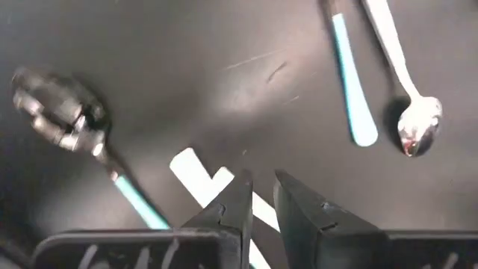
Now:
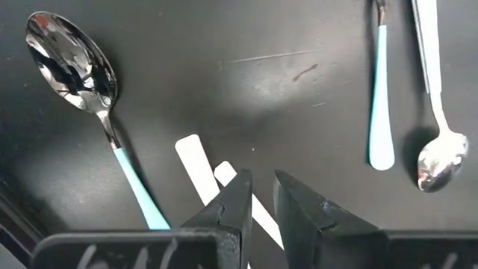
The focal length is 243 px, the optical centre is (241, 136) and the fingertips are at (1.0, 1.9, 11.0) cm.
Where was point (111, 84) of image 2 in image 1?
[102, 118]
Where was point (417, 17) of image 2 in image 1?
[363, 0]
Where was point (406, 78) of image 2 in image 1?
[370, 57]
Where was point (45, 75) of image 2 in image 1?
[39, 127]
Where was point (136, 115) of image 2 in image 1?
[129, 142]
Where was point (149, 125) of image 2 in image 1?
[143, 149]
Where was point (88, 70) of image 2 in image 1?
[79, 110]
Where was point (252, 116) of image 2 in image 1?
[237, 121]
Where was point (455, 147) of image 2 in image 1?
[429, 110]
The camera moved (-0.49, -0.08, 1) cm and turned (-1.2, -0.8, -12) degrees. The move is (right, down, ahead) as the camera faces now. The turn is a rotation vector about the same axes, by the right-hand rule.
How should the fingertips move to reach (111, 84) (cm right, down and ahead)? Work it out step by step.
In image 1: (102, 118)
Lens distortion: small
Without the rotation = (102, 118) rotated by (1.2, 0.8, 12) degrees = (113, 85)
Shift in x = 113 - 111 = 2 px, too small to triangulate
Depth by eye ≈ 13.2 cm
Right of the camera = (x - centre x) * depth / focal length = (111 - 241) * 13.2 / 243 = -7.1 cm
Down from the camera = (y - centre y) * depth / focal length = (84 - 136) * 13.2 / 243 = -2.8 cm
Offset = (right, down, depth) - fingertips = (-7.1, -2.8, 13.2) - (1.0, 1.9, 11.0) = (-8.1, -4.7, 2.2) cm
Would the fingertips close on that exact spot? no
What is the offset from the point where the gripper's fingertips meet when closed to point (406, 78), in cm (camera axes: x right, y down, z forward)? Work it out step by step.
In image 1: (370, 57)
Lens distortion: small
Without the rotation = (370, 57) rotated by (1.2, 0.8, 12) degrees = (390, 80)
Shift in x = 390 - 406 = -16 px
Pixels from centre = 390 - 241 = 149 px
Depth = (focal length * move right - pixels from centre * move ahead) / shift = (243 * (-0.49) - 149 * 1) / (-16) = (-119.07 - 149) / (-16) = -268.07 / (-16) = 16.8 cm
Right of the camera ≈ 11.6 cm
Down from the camera ≈ -4.1 cm
Offset = (right, down, depth) - fingertips = (11.6, -4.1, 16.8) - (1.0, 1.9, 11.0) = (10.6, -6.0, 5.8) cm
Would the fingertips close on that exact spot? no
